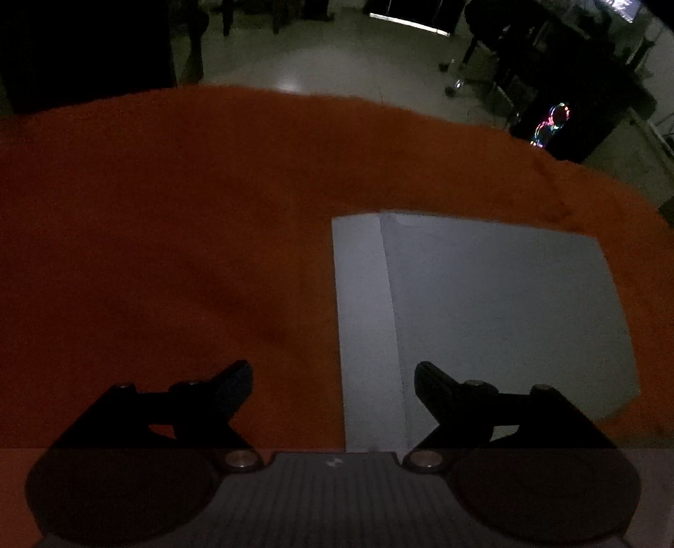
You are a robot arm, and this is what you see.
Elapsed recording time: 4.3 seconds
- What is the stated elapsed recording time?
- 4.3 seconds
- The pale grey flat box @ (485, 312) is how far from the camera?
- The pale grey flat box @ (485, 312) sits about 0.277m away.
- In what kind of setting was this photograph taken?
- It was taken in a dimly lit indoor room with a pale, glossy floor.
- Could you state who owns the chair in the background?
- The photo cannot show its owner.
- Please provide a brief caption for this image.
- Gripper facing a pale box on orange fabric
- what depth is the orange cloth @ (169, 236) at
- Approximately 0.258m.
